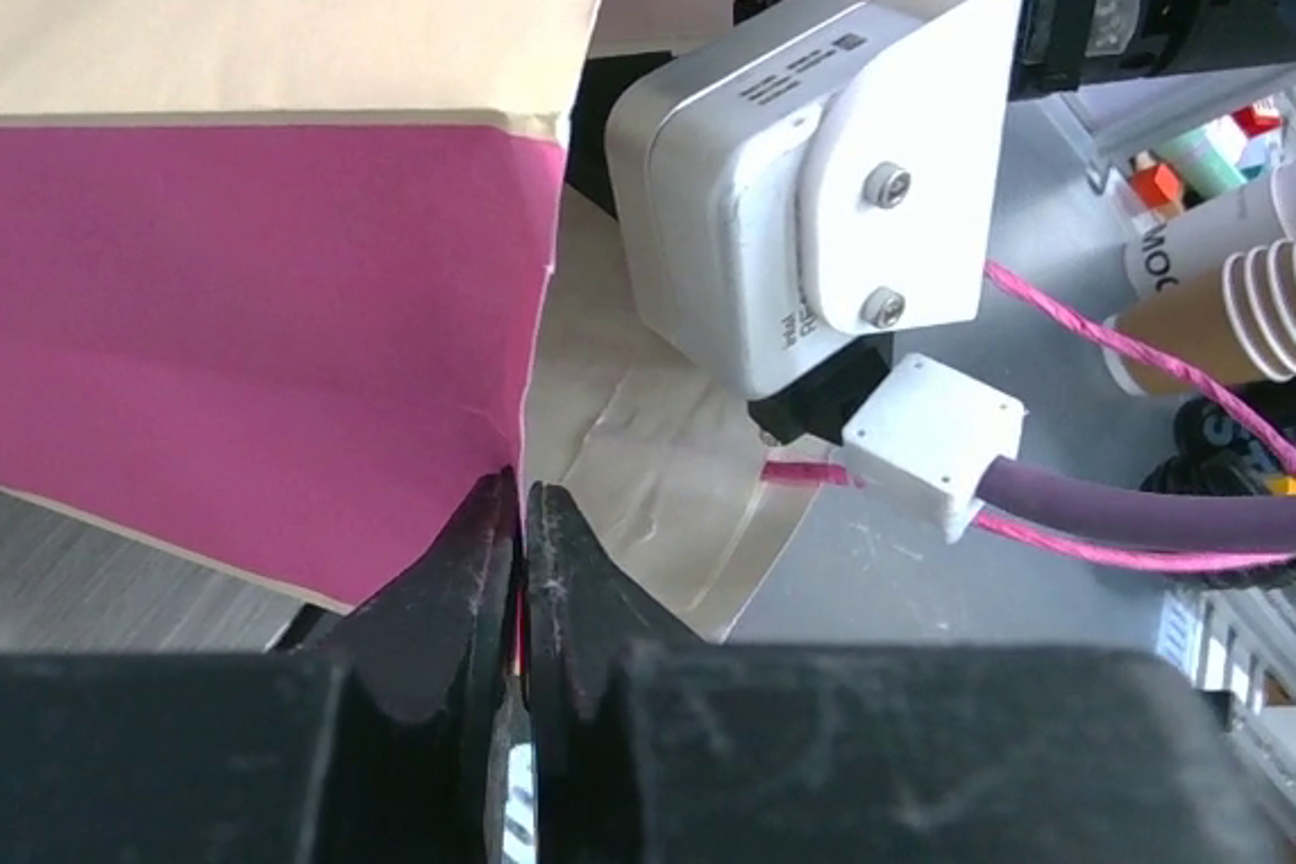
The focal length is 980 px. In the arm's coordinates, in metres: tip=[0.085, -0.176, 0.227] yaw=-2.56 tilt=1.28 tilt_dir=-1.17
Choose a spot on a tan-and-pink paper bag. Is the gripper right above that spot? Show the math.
Tan-and-pink paper bag: pixel (96, 166)
Spot straight below the gripper: (178, 623)
Offset right in the picture ≈ -0.065 m
Offset up in the picture ≈ 0.037 m
Picture right, in the arm's axes = (cos(yaw), sin(yaw)) = (cos(-2.56), sin(-2.56)) = (-0.836, -0.549)
Picture up, in the arm's axes = (-sin(yaw), cos(yaw)) = (0.549, -0.836)
Move = offset right × picture right + offset up × picture up = -0.065 × (-0.836, -0.549) + 0.037 × (0.549, -0.836) = (0.075, 0.005) m
Target = tip + move = (0.085, -0.176) + (0.075, 0.005) = (0.160, -0.171) m
Distance to move = √(0.075² + 0.005²) = 0.075 m
Lined up (within 0.02 m)? 0.075 ≥ 0.02, so no
